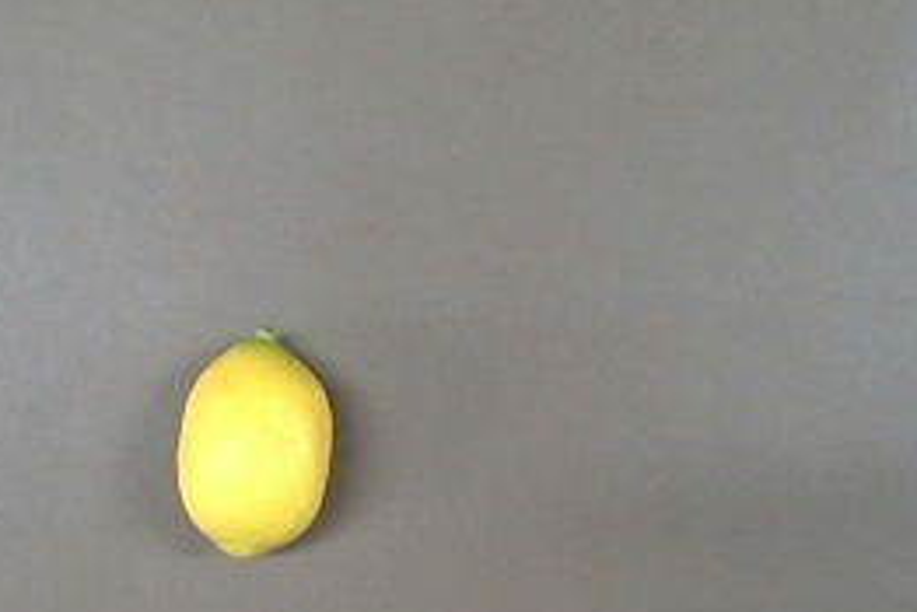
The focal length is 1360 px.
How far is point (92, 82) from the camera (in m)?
0.587
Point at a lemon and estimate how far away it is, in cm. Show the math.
Location: (260, 421)
Endpoints: (255, 333), (255, 554)
Size in the image = 554 − 333 = 221 px
True size ≈ 9.0 cm
Distance from the camera = focal length × true size / size in the image = 1360 × 9.0 / 221 = 55.4 cm
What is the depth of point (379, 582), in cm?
59.5
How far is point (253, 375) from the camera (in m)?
0.543
